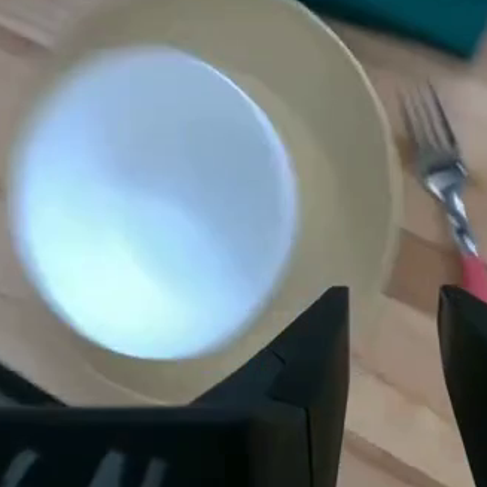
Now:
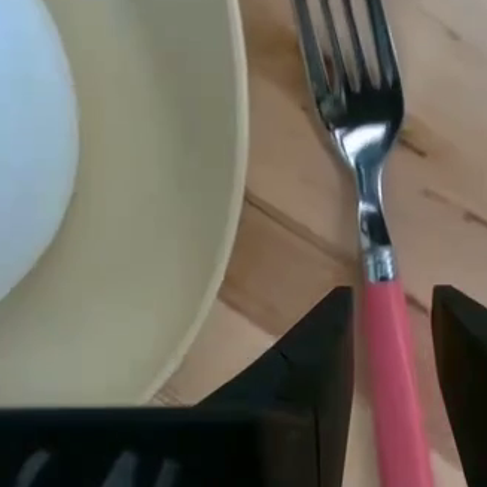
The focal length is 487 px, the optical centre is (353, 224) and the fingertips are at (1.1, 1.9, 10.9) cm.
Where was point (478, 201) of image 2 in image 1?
out of view
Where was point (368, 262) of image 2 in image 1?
[461, 249]
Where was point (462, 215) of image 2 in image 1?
out of view
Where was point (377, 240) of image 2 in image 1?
[466, 235]
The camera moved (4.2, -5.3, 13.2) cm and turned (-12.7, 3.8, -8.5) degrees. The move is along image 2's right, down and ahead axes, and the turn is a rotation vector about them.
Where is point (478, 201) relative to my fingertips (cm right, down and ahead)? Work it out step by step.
Match in image 1: out of view, so can't triangulate
Depth by eye ≈ 15.2 cm
Right of the camera = (x - centre x) · depth / focal length = (478 - 353) · 15.2 / 487 = 3.9 cm
Down from the camera = (y - centre y) · depth / focal length = (201 - 224) · 15.2 / 487 = -0.7 cm
From the fingertips = (right, down, depth) - fingertips = (3.9, -0.7, 15.2) - (1.1, 1.9, 10.9) = (2.8, -2.6, 4.3) cm
Would the fingertips close on that exact spot? no
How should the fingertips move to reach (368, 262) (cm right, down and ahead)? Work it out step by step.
Match in image 1: (461, 249)
Lens distortion: small
With the camera's turn undone = (461, 249) rotated by (12.7, -3.8, 8.5) degrees = (432, 154)
Parallax in y = 154 - 262 = -108 px
Pixels from centre = 154 - 224 = -70 px
Depth = (focal length · move down - pixels from centre · move ahead) / parallax = (487 · (-5.3) - (-70) · 13.2) / (-108) = (-2581.1 - (-924)) / (-108) = -1657.1 / (-108) = 15.3 cm
Right of the camera = (x - centre x) · depth / focal length = (368 - 353) · 15.3 / 487 = 0.5 cm
Down from the camera = (y - centre y) · depth / focal length = (262 - 224) · 15.3 / 487 = 1.2 cm
From the fingertips = (right, down, depth) - fingertips = (0.5, 1.2, 15.3) - (1.1, 1.9, 10.9) = (-0.6, -0.7, 4.4) cm
Would the fingertips close on that exact spot? no
